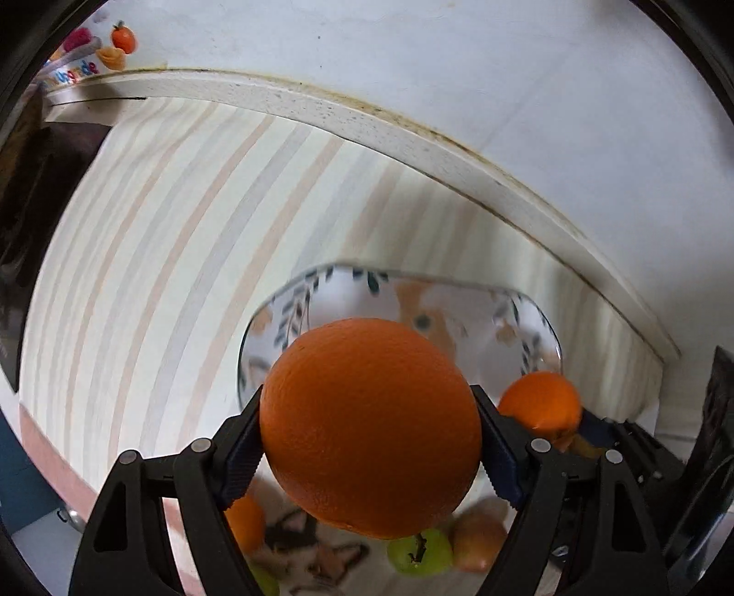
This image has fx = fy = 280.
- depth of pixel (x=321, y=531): 19 cm
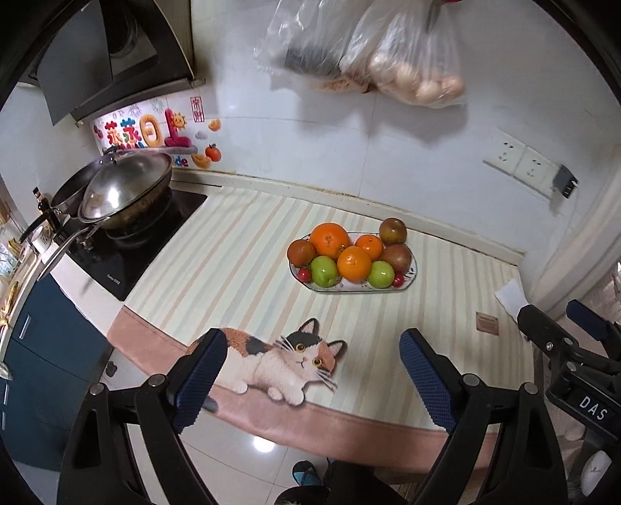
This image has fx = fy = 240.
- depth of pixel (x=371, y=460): 27 cm
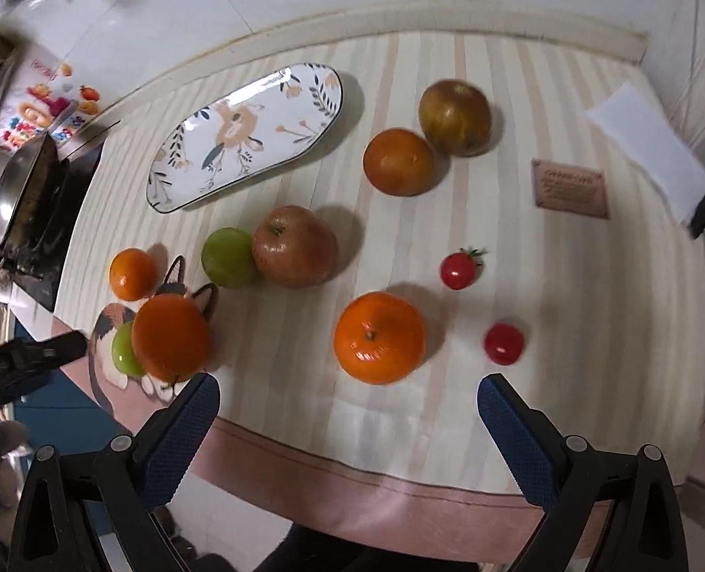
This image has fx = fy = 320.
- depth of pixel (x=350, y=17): 29 cm
